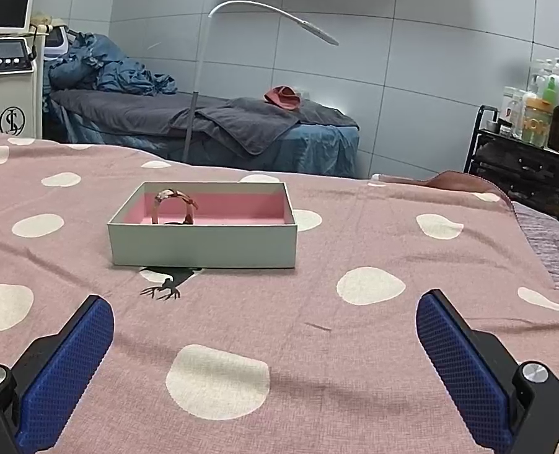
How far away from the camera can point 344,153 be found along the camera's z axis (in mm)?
1317

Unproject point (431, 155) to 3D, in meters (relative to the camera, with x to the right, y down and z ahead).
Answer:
(0.618, -0.280, 1.442)

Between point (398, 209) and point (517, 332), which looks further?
point (398, 209)

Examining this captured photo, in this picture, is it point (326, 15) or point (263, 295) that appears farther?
point (326, 15)

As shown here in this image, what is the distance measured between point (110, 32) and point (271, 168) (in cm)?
241.4

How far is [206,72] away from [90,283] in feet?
6.465

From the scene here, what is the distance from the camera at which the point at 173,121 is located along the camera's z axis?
3.950 feet

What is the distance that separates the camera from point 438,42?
1284 millimetres

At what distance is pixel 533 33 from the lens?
104.6 cm

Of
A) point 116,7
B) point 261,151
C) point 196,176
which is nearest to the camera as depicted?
point 196,176

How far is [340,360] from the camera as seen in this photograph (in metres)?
0.259

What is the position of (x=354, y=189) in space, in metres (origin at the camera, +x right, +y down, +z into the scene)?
(0.124, -0.061, 0.616)

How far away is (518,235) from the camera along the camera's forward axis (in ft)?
1.622

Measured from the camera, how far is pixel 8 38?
1.207m

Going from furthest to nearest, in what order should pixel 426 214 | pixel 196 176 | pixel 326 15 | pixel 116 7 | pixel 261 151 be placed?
1. pixel 116 7
2. pixel 326 15
3. pixel 261 151
4. pixel 196 176
5. pixel 426 214

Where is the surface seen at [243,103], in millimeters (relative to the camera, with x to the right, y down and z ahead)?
(-117, -406, 1207)

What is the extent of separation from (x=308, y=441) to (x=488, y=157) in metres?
0.920

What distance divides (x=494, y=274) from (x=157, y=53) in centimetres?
247.6

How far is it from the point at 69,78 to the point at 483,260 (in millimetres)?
2113

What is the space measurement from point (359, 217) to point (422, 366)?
297 mm

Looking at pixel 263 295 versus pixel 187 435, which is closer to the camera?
pixel 187 435

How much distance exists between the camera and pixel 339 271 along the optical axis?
0.393m

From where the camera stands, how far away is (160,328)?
0.943 feet
